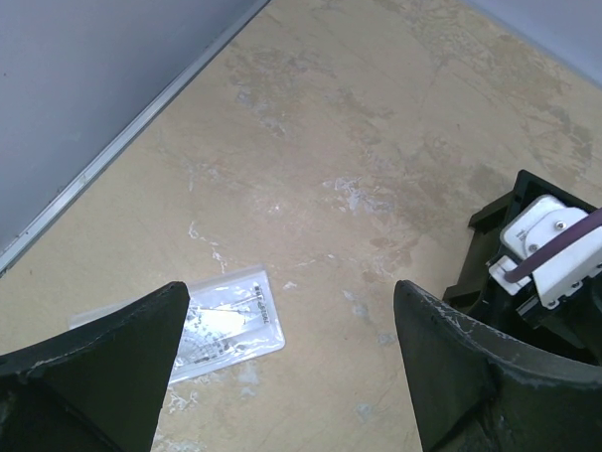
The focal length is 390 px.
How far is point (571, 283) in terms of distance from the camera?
250mm

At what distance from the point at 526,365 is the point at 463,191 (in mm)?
400

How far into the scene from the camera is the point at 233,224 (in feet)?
1.27

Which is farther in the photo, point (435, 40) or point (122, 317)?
point (435, 40)

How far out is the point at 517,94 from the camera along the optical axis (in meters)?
0.49

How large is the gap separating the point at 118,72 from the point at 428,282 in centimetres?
37.2

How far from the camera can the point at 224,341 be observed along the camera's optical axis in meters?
0.35

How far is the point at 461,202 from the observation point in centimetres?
43.2

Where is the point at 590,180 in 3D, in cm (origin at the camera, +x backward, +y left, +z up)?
(-46.5, -36.0, 5.7)

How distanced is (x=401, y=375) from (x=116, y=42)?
1.329 ft

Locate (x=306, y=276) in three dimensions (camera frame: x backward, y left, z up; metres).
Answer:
(-0.382, -0.006, -0.050)

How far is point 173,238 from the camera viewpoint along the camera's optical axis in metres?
0.38

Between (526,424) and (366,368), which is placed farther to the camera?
(366,368)

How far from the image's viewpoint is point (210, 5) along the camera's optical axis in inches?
17.05

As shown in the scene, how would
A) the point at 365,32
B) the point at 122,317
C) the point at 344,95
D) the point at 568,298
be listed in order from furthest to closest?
the point at 365,32
the point at 344,95
the point at 568,298
the point at 122,317

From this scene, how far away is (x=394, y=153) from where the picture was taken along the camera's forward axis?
439 mm

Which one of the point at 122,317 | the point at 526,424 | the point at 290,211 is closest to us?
the point at 526,424

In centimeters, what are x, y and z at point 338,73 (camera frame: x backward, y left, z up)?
(-46.2, -4.5, 18.4)

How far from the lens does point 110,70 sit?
1.190 ft

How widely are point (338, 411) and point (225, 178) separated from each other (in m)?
0.25

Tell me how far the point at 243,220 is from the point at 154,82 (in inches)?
7.40

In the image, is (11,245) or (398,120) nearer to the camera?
(11,245)

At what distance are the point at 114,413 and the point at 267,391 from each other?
27.6 centimetres
